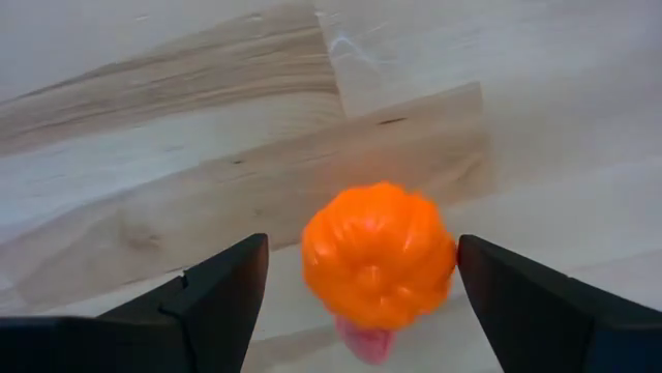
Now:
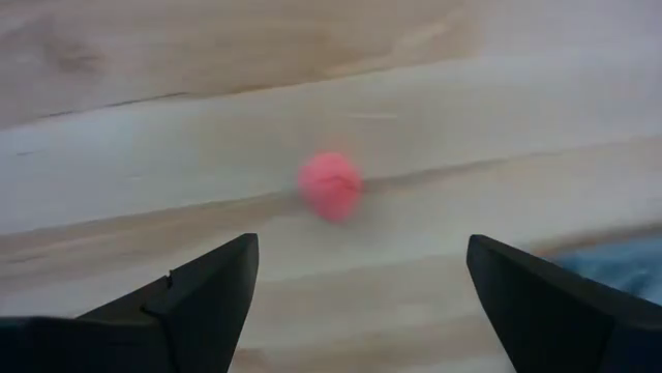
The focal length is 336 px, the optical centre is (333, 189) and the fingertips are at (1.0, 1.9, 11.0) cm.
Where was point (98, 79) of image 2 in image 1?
[160, 253]
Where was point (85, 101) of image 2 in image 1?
[149, 269]
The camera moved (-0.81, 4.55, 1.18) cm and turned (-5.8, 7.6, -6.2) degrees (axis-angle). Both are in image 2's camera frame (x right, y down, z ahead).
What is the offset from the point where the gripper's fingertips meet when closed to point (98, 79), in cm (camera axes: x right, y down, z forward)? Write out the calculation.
Same point in image 1: (160, 253)
Lens distortion: small
Without the rotation = (160, 253) rotated by (5.8, -7.6, 6.2) degrees = (97, 199)
Disparity in y = 199 - 79 = 120 px
Pixels from centre = 199 - 189 = 10 px
Depth = (focal length · move down - pixels from centre · move ahead) / disparity = (336 · 4.55 - 10 · 1.18) / 120 = (1528.8 - 11.8) / 120 = 1517 / 120 = 12.6 cm
Right of the camera = (x - centre x) · depth / focal length = (98 - 333) · 12.6 / 336 = -8.8 cm
Down from the camera = (y - centre y) · depth / focal length = (79 - 189) · 12.6 / 336 = -4.1 cm
From the fingertips = (right, down, depth) - fingertips = (-8.8, -4.1, 12.6) - (1.0, 1.9, 11.0) = (-9.8, -6.0, 1.6) cm
Would the fingertips close on that exact spot? no
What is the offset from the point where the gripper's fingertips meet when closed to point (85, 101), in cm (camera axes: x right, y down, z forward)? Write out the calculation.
Same point in image 1: (149, 269)
Lens distortion: small
Without the rotation = (149, 269) rotated by (5.8, -7.6, 6.2) degrees = (83, 215)
Disparity in y = 215 - 101 = 114 px
Pixels from centre = 215 - 189 = 26 px
Depth = (focal length · move down - pixels from centre · move ahead) / disparity = (336 · 4.55 - 26 · 1.18) / 114 = (1528.8 - 30.68) / 114 = 1498.12 / 114 = 13.1 cm
Right of the camera ≈ -9.8 cm
Down from the camera ≈ -3.5 cm
From the fingertips = (right, down, depth) - fingertips = (-9.8, -3.5, 13.1) - (1.0, 1.9, 11.0) = (-10.8, -5.4, 2.1) cm
Would the fingertips close on that exact spot? no
